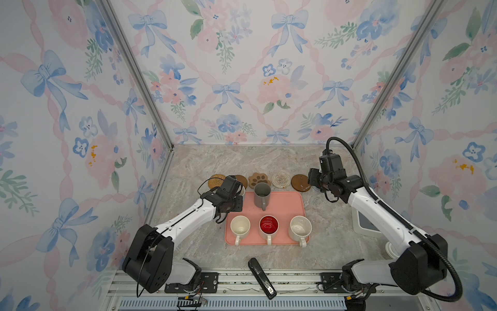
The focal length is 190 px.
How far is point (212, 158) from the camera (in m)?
1.166
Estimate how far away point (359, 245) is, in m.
0.850
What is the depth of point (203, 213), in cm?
55.3
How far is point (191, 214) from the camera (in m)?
0.531
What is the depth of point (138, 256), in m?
0.448
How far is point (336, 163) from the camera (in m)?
0.624
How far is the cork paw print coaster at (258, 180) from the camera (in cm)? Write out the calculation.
Opposite edges: (248, 182), (268, 177)
Real size ≈ 11.0 cm
Apparent size = √((268 - 248)² + (182 - 177)²) = 21 px
Depth = focal length · real size / apparent size = 190 · 11.0 / 21 = 99.5 cm
